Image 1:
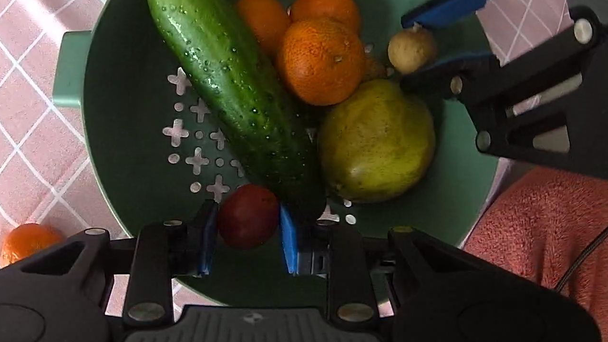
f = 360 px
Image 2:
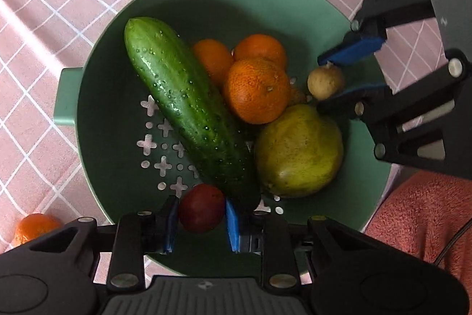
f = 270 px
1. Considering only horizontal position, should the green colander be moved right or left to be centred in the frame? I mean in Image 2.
right
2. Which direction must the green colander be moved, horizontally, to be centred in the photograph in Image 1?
right
